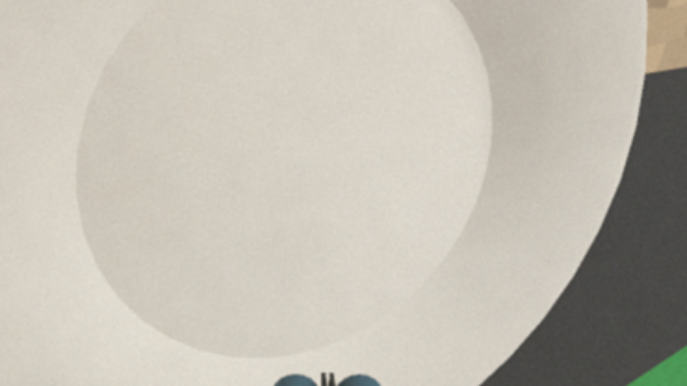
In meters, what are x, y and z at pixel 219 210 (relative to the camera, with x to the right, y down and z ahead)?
(-0.034, 0.005, 0.140)

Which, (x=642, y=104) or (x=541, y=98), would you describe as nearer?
(x=541, y=98)

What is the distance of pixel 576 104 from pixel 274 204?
0.098 metres

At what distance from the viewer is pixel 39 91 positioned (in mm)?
107

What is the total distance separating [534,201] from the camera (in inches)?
7.13

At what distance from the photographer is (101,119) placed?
11.8 centimetres

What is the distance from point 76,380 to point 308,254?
0.072 metres

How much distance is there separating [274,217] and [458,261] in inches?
2.79

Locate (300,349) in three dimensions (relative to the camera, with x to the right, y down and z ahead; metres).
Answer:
(-0.014, 0.051, 0.172)

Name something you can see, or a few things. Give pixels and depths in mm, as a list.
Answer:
- plate (211,171): 134 mm

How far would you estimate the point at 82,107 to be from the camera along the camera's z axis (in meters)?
0.115

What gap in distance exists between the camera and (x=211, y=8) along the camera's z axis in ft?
0.392

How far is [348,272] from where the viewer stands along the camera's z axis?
168 millimetres

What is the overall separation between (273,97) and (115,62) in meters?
0.039

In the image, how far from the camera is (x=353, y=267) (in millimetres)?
168

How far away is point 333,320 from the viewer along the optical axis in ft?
0.567
